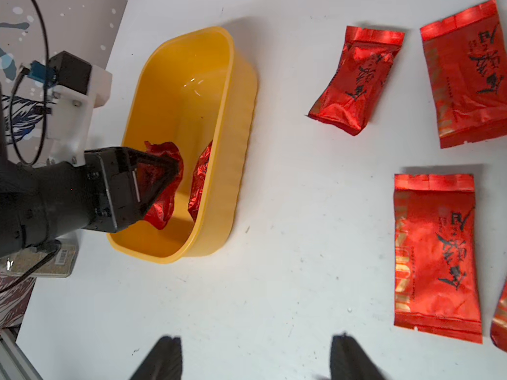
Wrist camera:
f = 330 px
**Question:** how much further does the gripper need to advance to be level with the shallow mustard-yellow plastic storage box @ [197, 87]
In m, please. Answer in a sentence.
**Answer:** The shallow mustard-yellow plastic storage box @ [197, 87] lies ahead of the gripper tips, along the gripper axis, by 0.389 metres.

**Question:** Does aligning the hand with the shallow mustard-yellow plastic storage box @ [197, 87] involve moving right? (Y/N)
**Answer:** N.

